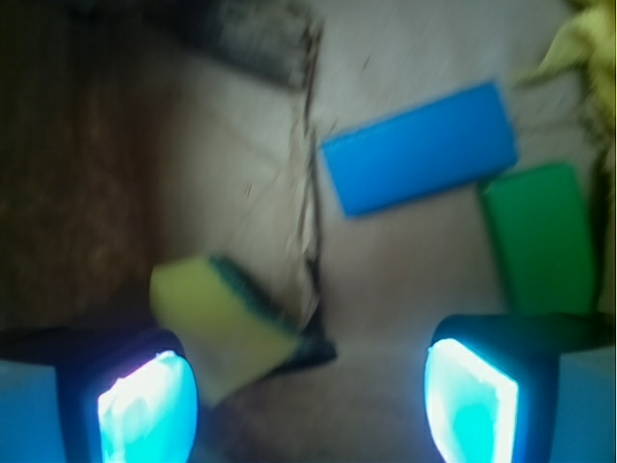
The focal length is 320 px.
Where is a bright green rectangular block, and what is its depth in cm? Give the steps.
Position in the image: (536, 211)
Endpoints: (500, 257), (590, 232)
Size in the image = sqrt((590 - 500)^2 + (257 - 232)^2) = 93 px
Actual size: about 3.1 cm
Distance from the camera = focal length * actual size / size in the image = 320 * 3.1 / 93 = 10.7 cm
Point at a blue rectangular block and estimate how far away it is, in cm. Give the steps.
Position in the image: (446, 144)
Endpoints: (335, 184), (508, 121)
Size in the image = sqrt((508 - 335)^2 + (184 - 121)^2) = 184 px
Actual size: about 5.9 cm
Distance from the camera = focal length * actual size / size in the image = 320 * 5.9 / 184 = 10.3 cm
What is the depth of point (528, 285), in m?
0.107
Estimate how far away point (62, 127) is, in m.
0.123
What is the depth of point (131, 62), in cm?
13.5
